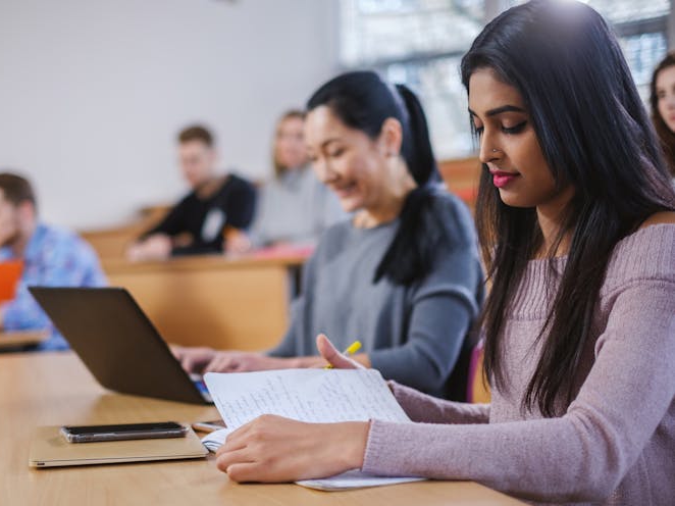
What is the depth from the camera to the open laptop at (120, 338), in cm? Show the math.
Edge pixels: (28, 289), (211, 403)
True size parallel to the image plane ≈ 32.6 cm
Apparent size = √((211 - 28)² + (403 - 289)²) = 216 px
Focal length ≈ 940 px
Distance = focal length × true size / apparent size = 940 × 32.6 / 216 = 141.9 cm
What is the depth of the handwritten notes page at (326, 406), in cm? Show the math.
Edge pixels: (221, 418), (409, 418)
True size parallel to the image plane ≈ 21.0 cm
Apparent size = 409 - 221 = 188 px
Distance = focal length × true size / apparent size = 940 × 21.0 / 188 = 105.0 cm
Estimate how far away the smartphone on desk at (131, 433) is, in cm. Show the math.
Edge pixels: (62, 435), (187, 429)
True size parallel to the image plane ≈ 14.3 cm
Apparent size = √((187 - 62)² + (435 - 429)²) = 125 px
Distance = focal length × true size / apparent size = 940 × 14.3 / 125 = 107.5 cm
